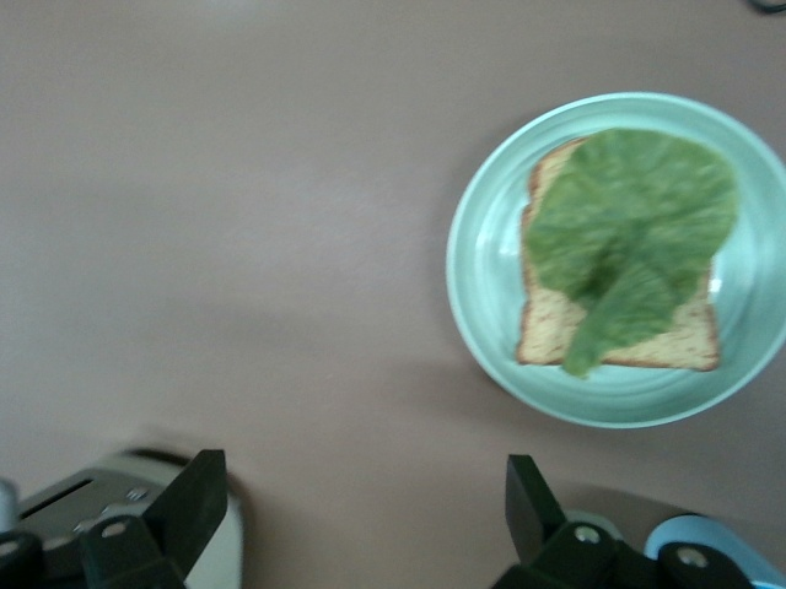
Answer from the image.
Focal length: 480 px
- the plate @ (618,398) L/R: right
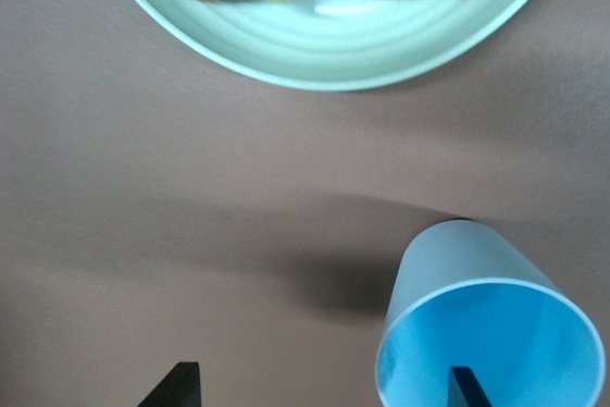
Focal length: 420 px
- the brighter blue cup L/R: right
